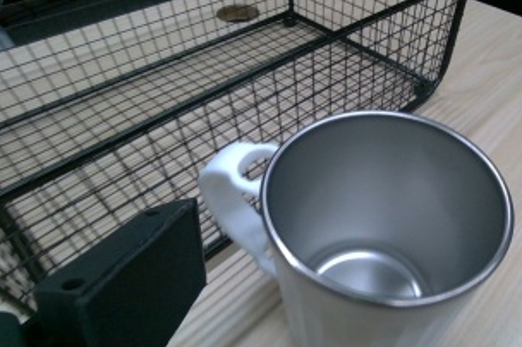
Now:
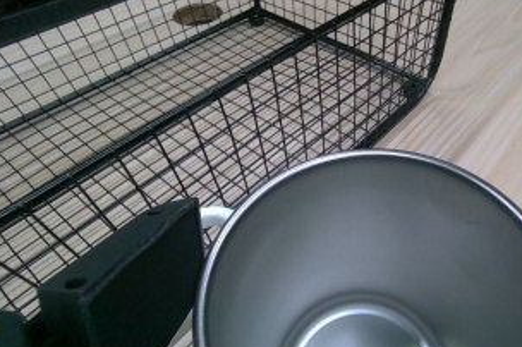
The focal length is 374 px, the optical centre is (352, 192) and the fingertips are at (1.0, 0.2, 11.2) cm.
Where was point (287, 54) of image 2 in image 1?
[309, 49]
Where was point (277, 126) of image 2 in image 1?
[299, 106]
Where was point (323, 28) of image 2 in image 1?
[344, 30]
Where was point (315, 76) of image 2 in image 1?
[333, 69]
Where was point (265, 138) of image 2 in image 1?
[285, 114]
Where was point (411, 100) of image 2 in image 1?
[419, 97]
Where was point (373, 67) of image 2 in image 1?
[387, 67]
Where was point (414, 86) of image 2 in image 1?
[423, 86]
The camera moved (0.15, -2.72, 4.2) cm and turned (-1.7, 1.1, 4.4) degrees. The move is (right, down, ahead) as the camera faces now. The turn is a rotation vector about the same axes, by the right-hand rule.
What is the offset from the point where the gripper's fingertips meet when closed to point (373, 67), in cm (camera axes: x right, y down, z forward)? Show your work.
Same point in image 1: (387, 67)
Lens distortion: small
Corrected for the turn = (387, 67) rotated by (1.7, -1.1, -4.4) degrees = (370, 53)
Parallax in y = 53 - 67 = -14 px
Pixels from centre = 53 - 192 = -139 px
Depth = (focal length * move down - pixels from centre * move ahead) / parallax = (374 * (-2.72) - (-139) * 4.2) / (-14) = (-1017.28 - (-583.8)) / (-14) = -433.48 / (-14) = 31.0 cm
Right of the camera = (x - centre x) * depth / focal length = (373 - 352) * 31.0 / 374 = 1.7 cm
Down from the camera = (y - centre y) * depth / focal length = (67 - 192) * 31.0 / 374 = -10.4 cm
Offset = (right, down, depth) - fingertips = (1.7, -10.4, 31.0) - (1.0, 0.2, 11.2) = (0.7, -10.6, 19.8) cm
Would the fingertips close on that exact spot? no
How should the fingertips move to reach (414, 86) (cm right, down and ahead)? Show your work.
Same point in image 1: (423, 86)
Lens distortion: small
Corrected for the turn = (423, 86) rotated by (1.7, -1.1, -4.4) degrees = (407, 69)
Parallax in y = 69 - 86 = -17 px
Pixels from centre = 69 - 192 = -123 px
Depth = (focal length * move down - pixels from centre * move ahead) / parallax = (374 * (-2.72) - (-123) * 4.2) / (-17) = (-1017.28 - (-516.6)) / (-17) = -500.68 / (-17) = 29.5 cm
Right of the camera = (x - centre x) * depth / focal length = (414 - 352) * 29.5 / 374 = 4.9 cm
Down from the camera = (y - centre y) * depth / focal length = (86 - 192) * 29.5 / 374 = -8.4 cm
Offset = (right, down, depth) - fingertips = (4.9, -8.4, 29.5) - (1.0, 0.2, 11.2) = (3.9, -8.6, 18.3) cm
Would the fingertips close on that exact spot? no
